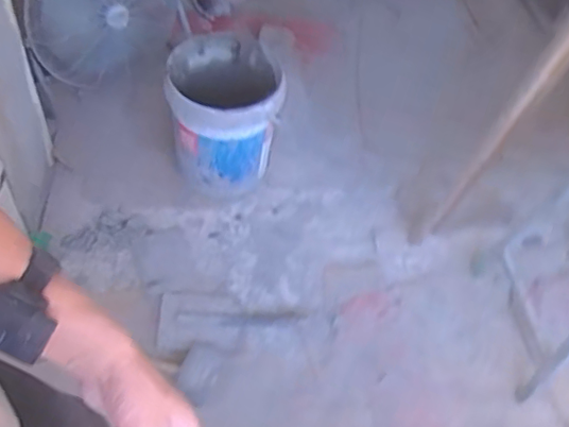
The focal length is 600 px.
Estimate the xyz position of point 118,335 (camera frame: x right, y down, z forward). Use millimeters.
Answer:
(-134, 98, 479)

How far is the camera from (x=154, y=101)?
5.552 ft

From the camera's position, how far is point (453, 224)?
69.81 inches

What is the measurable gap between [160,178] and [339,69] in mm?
724

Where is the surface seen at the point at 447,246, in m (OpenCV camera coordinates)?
(0.457, 0.094, 1.670)

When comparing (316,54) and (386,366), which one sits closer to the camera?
(386,366)

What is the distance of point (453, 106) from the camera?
6.331 feet

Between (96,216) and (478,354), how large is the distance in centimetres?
103.5

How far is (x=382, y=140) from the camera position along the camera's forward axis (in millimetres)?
1876

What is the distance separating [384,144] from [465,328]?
64.4cm

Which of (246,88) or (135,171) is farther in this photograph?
(135,171)

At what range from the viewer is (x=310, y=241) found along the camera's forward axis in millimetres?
1611

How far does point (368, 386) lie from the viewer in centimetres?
143.7

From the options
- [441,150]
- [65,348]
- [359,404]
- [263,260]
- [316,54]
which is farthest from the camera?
[316,54]

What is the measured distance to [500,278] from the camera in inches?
61.90

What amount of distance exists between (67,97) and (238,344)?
846 millimetres

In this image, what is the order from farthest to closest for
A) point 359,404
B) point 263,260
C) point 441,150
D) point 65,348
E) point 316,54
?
1. point 316,54
2. point 441,150
3. point 263,260
4. point 359,404
5. point 65,348

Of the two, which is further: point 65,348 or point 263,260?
point 263,260

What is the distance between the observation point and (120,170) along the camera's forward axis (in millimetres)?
1731

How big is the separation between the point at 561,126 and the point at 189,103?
1.241m

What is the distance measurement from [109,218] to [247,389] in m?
0.574

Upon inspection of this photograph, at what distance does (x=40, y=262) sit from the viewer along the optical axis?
462 mm

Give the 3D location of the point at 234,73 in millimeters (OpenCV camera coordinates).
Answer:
(-129, -356, 1519)
